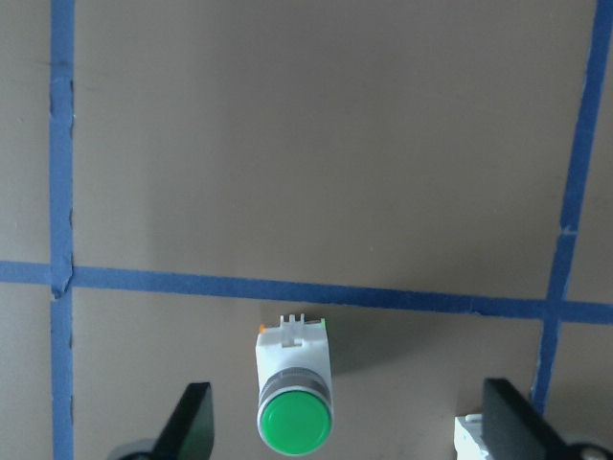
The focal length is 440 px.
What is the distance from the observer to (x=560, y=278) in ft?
0.71

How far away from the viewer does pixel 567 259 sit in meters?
0.22

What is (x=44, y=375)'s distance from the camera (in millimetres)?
213

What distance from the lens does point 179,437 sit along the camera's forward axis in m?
0.11

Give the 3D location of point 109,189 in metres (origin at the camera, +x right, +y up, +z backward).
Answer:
(-0.092, 0.017, -0.201)

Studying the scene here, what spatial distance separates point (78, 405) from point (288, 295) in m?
0.12

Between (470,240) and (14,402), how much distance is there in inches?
9.24

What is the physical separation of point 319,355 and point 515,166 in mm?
126

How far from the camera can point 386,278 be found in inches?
8.41

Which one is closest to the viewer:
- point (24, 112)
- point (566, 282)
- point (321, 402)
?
point (321, 402)

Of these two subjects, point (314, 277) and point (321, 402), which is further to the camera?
point (314, 277)

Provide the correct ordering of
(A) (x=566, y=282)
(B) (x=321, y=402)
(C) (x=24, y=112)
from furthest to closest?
(A) (x=566, y=282), (C) (x=24, y=112), (B) (x=321, y=402)

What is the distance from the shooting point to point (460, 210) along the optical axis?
210 millimetres

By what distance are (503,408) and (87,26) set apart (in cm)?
21.5

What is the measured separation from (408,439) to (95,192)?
0.20 metres

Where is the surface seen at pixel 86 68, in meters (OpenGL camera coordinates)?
(-0.098, 0.069, -0.192)

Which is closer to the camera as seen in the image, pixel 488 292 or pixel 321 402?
pixel 321 402

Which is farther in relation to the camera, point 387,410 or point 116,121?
point 387,410

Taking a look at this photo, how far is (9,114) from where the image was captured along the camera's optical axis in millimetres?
194

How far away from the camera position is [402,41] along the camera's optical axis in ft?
0.65

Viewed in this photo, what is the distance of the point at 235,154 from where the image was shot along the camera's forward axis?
201mm

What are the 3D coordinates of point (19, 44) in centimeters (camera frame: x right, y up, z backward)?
(-12.6, 7.9, -19.0)
